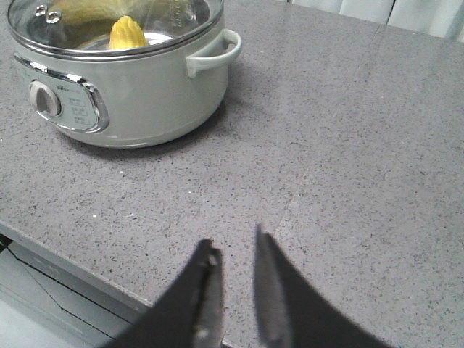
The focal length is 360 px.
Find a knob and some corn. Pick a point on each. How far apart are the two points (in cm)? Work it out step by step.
Knob: at (44, 101), depth ~ 37.0 cm
Corn: at (126, 35), depth ~ 45.4 cm
Gap in the image plane ~ 11.4 cm
Depth gap = 45.4 - 37.0 = 8.4 cm
Straight-line distance = sqrt(gap in the image plane**2 + depth gap**2) = sqrt(11.4**2 + 8.4**2) = 14.2 cm
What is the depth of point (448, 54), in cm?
60.4
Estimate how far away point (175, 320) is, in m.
0.070
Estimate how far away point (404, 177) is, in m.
0.420
